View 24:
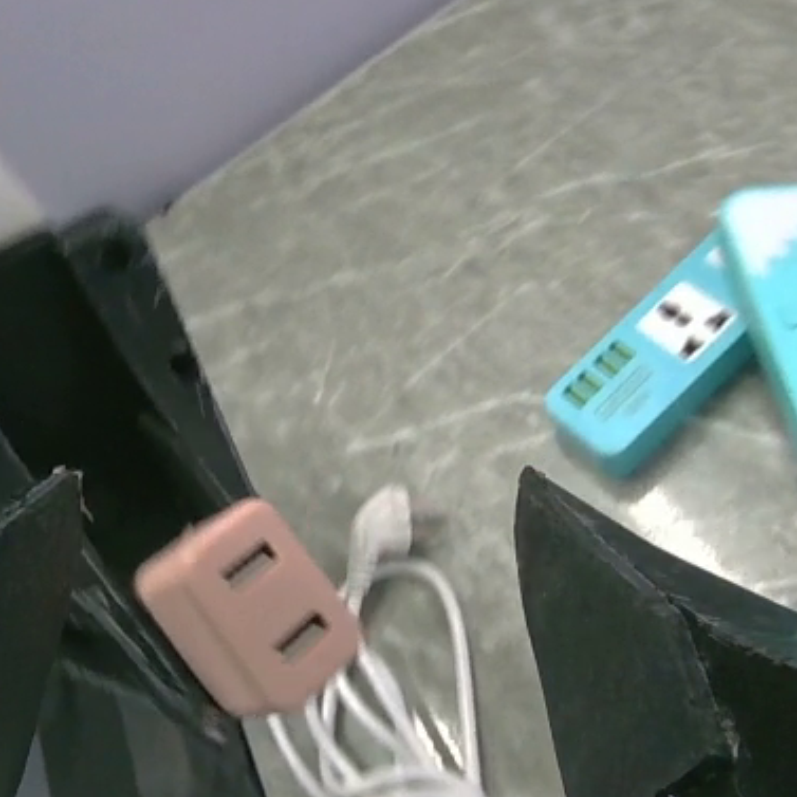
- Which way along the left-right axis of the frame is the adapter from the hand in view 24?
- right
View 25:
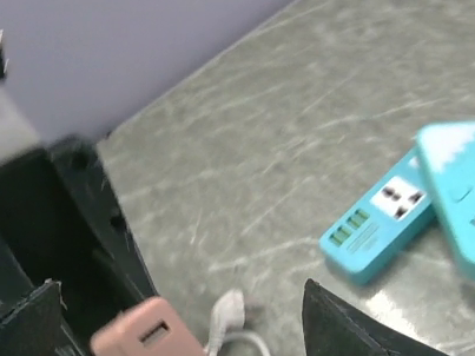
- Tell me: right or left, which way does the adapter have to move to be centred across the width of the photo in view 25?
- left
